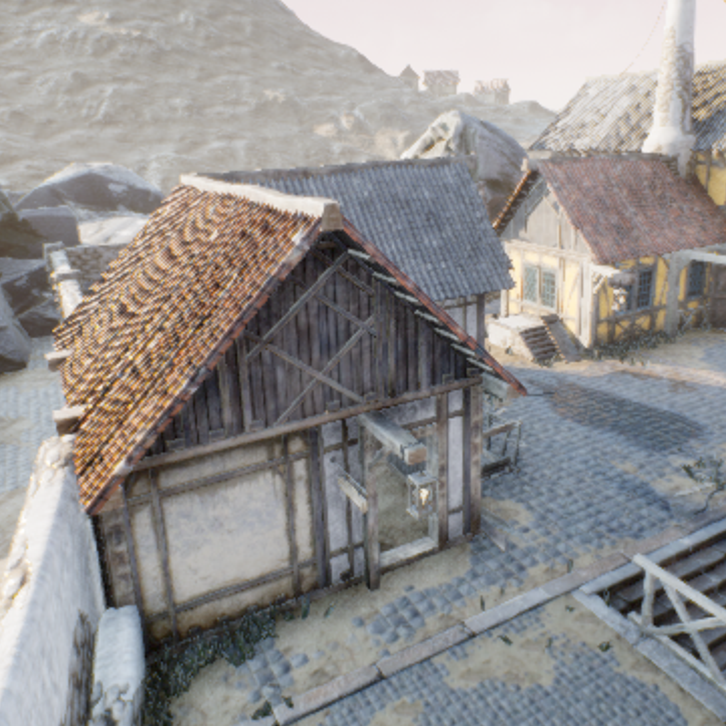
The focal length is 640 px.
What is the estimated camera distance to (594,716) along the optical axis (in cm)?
805

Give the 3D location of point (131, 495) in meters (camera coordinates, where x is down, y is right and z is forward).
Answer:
(1.64, -2.91, 8.38)

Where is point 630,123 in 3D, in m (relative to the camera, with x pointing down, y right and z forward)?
(-9.42, 10.49, 24.23)

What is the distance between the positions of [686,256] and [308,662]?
54.7 ft

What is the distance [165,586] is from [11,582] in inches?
115

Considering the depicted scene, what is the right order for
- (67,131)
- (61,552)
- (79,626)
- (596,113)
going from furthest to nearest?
(67,131) > (596,113) > (79,626) > (61,552)

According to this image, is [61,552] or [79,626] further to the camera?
[79,626]

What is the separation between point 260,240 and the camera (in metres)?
8.39

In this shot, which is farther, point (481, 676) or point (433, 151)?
point (433, 151)

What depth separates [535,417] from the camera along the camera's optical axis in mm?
15772

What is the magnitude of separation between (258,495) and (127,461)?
237 cm

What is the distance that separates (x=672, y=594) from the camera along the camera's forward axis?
334 inches

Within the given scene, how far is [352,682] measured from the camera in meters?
8.64

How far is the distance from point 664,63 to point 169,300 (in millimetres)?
19513

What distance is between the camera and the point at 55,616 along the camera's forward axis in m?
6.53

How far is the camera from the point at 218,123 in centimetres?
7157

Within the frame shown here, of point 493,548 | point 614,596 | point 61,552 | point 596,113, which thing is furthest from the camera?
point 596,113

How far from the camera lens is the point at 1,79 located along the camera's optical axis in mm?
71682

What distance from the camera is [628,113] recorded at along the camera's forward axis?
81.3ft

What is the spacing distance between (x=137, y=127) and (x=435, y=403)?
220 ft

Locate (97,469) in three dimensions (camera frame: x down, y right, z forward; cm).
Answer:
(121, -310, 775)

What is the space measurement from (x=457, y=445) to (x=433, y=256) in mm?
6241

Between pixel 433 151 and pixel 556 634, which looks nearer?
pixel 556 634
